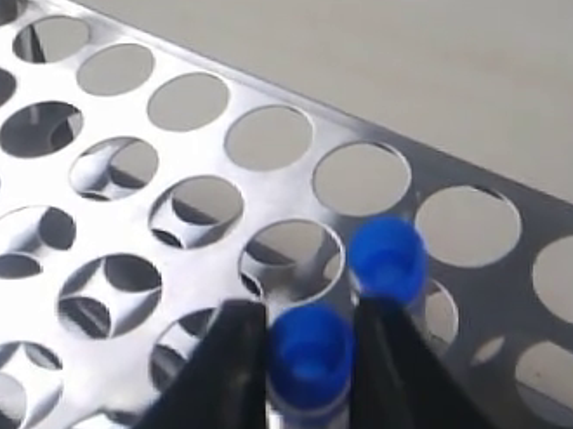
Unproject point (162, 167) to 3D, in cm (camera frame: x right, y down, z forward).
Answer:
(-2.9, -1.1, 20.0)

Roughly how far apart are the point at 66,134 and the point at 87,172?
18mm

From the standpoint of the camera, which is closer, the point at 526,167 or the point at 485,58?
the point at 526,167

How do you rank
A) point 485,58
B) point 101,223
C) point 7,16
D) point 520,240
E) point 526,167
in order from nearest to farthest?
point 520,240, point 101,223, point 7,16, point 526,167, point 485,58

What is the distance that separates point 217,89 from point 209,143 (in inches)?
0.89

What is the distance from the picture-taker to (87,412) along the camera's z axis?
0.161 metres

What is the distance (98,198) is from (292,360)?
0.351 ft

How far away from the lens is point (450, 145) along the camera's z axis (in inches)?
12.51

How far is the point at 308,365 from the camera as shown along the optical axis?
0.110m

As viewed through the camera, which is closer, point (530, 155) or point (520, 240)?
point (520, 240)

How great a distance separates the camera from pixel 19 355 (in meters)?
0.171

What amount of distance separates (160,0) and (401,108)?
0.468 feet

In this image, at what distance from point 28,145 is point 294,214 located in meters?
0.077

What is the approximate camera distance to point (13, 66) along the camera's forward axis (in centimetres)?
23.2

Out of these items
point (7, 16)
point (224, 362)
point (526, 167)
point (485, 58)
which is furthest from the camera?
point (485, 58)

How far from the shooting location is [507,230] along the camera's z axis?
28.6 centimetres

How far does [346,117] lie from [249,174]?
0.089 ft

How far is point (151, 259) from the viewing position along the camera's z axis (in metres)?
0.183

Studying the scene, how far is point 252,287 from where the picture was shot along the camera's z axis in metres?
0.178

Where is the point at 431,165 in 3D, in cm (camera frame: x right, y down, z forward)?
(3.2, -1.1, 18.6)

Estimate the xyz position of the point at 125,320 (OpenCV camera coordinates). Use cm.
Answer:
(-3.2, 2.1, 17.8)

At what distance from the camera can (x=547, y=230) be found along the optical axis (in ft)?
0.562

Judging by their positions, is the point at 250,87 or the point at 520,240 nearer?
the point at 520,240
